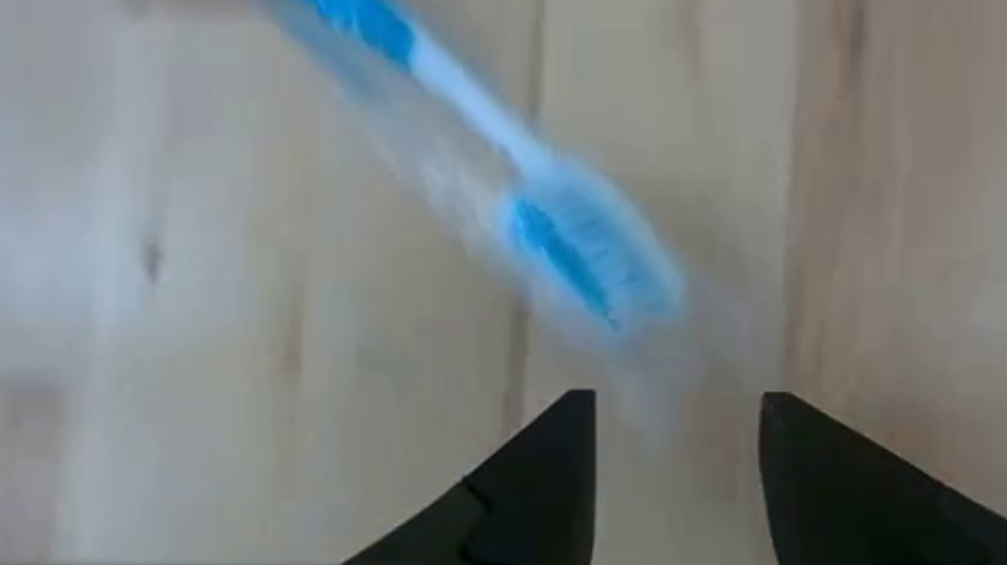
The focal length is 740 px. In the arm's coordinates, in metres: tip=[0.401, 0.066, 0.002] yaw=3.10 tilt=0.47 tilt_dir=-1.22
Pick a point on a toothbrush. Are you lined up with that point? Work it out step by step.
Toothbrush: pixel (575, 235)
Going straight down, the gripper lands at: (685, 411)
Offset right in the picture: about -0.018 m
Offset up in the picture: about 0.030 m
Picture right, in the arm's axes = (cos(yaw), sin(yaw)) = (cos(3.10), sin(3.10)) = (-0.999, 0.042)
Picture up, in the arm's axes = (-sin(yaw), cos(yaw)) = (-0.042, -0.999)
Move = offset right * picture right + offset up * picture up = -0.018 * (-0.999, 0.042) + 0.030 * (-0.042, -0.999) = (0.017, -0.031) m
Target = tip + move = (0.401, 0.066) + (0.017, -0.031) = (0.418, 0.035) m
Distance to move = sqrt(0.017^2 + (-0.031)^2) = 0.035 m
Lined up (within 0.02 m)? 0.035 >= 0.02, so no
